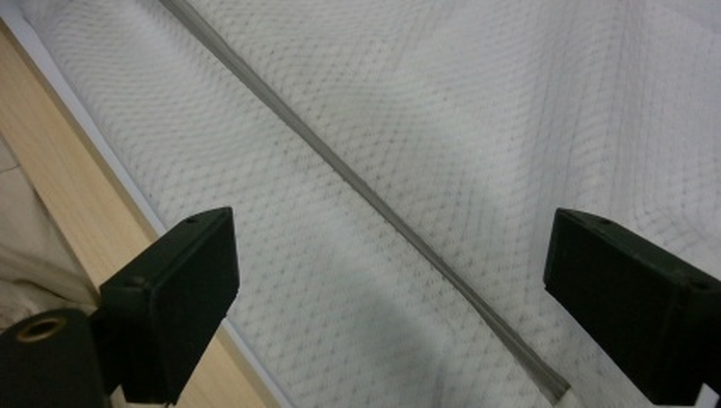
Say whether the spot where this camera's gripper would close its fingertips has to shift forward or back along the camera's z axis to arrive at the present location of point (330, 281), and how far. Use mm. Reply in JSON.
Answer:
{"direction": "forward", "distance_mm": 56}

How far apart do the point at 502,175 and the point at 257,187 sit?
0.123 m

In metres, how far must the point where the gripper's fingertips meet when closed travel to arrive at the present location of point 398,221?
0.067

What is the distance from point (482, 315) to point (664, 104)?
153mm

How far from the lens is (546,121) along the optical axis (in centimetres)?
19.4

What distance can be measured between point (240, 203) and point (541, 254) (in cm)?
14.5

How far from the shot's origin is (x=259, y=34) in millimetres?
224

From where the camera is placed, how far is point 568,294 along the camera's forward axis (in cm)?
9.1

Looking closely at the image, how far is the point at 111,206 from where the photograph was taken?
207mm

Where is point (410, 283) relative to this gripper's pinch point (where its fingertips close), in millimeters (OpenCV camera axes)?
(14, 29, 54)

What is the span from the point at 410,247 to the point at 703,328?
0.381 feet

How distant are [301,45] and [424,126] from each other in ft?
0.295

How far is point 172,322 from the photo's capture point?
6.5 centimetres

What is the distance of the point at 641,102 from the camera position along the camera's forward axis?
196 millimetres

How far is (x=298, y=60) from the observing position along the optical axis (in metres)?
0.214

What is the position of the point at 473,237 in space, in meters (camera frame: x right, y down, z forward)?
(0.053, 0.016, 0.171)

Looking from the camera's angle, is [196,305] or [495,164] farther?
[495,164]

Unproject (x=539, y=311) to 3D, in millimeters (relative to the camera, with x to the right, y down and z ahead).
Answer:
(77, 46, 157)

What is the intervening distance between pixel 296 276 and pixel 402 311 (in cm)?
5.0

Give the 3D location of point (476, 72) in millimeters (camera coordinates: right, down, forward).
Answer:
(67, -75, 210)

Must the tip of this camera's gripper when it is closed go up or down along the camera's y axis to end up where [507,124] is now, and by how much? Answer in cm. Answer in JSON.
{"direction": "up", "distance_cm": 4.8}

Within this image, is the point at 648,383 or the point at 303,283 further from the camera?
the point at 303,283

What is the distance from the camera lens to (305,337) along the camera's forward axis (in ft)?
0.520

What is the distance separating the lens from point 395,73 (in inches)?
8.34

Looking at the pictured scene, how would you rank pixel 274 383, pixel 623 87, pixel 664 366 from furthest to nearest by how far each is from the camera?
pixel 623 87
pixel 274 383
pixel 664 366

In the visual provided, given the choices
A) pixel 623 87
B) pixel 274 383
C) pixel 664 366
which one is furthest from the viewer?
pixel 623 87
